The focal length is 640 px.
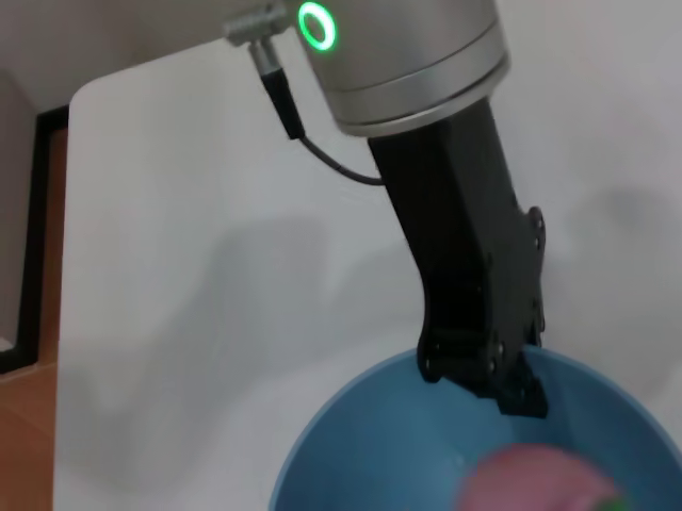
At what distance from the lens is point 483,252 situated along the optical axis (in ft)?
0.76

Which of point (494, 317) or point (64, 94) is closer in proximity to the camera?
point (494, 317)

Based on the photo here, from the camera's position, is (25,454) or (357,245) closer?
(357,245)

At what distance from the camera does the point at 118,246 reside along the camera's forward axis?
491mm

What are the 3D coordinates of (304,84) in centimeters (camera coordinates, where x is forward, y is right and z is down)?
(56.4, -3.8, -15.0)

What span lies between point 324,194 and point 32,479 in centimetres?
110.3

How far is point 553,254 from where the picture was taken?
0.41m

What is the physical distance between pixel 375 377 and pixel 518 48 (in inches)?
13.55

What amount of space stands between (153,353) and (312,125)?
8.79 inches

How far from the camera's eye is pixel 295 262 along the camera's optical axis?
445 millimetres

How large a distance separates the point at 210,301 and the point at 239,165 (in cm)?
13.0

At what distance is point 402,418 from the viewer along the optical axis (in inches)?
12.56

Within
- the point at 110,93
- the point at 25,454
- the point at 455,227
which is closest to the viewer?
the point at 455,227

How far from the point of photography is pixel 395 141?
21.1cm

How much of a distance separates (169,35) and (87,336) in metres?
1.20

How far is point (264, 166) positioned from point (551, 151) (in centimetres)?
21.6

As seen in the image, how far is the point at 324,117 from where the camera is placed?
1.744 feet

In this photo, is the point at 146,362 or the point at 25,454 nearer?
the point at 146,362

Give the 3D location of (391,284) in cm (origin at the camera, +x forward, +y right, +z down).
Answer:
(41.8, 2.8, 1.8)

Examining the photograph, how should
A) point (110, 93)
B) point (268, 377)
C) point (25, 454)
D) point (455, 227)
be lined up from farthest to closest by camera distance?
point (25, 454)
point (110, 93)
point (268, 377)
point (455, 227)

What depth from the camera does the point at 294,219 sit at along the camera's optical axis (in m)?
0.47

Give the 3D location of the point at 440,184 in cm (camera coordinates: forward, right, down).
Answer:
(21.7, 3.1, -2.4)

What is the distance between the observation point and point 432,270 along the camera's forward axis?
24.5 centimetres
